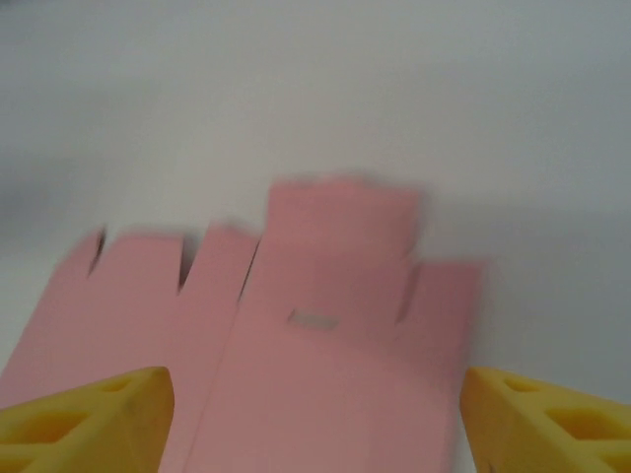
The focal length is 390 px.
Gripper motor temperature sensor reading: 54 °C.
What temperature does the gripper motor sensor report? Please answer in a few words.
54 °C.

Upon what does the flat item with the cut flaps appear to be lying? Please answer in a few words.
On a pale, whitish-grey surface.

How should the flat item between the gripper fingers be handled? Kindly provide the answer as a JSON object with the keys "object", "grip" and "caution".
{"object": "flat pink piece with flaps", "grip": "pinch gently at an edge", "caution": "avoid bending or tearing the flaps"}

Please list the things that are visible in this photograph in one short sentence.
A flat pink piece with flaps and a slot, a pale surface, and two yellow gripper fingers are visible.

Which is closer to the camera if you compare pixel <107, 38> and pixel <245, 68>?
pixel <245, 68>

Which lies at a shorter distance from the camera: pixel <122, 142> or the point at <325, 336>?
the point at <325, 336>

